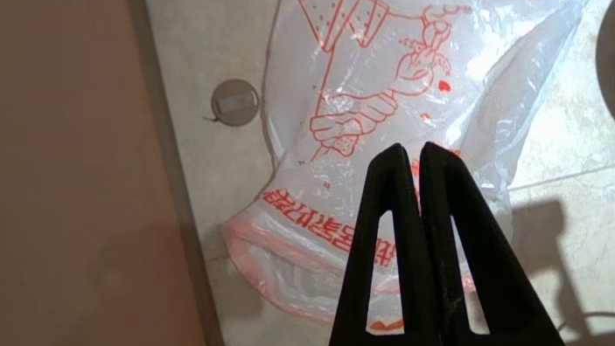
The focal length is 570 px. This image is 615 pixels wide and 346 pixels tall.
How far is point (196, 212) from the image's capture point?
0.704m

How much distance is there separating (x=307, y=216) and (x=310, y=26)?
0.206 m

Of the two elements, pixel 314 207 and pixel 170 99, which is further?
pixel 170 99

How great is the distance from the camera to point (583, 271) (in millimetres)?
692

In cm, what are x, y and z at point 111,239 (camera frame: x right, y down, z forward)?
(-15.6, 5.4, 47.2)

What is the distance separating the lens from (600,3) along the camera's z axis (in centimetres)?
71.0

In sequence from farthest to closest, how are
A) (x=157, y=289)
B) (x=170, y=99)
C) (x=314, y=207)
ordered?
(x=170, y=99), (x=314, y=207), (x=157, y=289)

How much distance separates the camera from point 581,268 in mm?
692

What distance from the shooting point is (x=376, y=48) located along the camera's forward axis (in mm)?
628

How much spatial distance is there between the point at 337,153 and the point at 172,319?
0.781 ft

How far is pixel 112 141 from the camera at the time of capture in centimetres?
52.5

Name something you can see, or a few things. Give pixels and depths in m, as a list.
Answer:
- new bag (408, 58): 0.648 m

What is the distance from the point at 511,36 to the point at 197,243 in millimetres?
457

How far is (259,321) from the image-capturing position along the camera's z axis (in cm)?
69.6

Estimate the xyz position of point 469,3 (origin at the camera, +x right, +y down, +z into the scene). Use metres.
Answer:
(0.196, -0.206, 0.681)

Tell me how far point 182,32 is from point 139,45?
0.072 m

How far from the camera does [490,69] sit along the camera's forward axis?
27.19 inches

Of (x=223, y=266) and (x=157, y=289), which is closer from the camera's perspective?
(x=157, y=289)
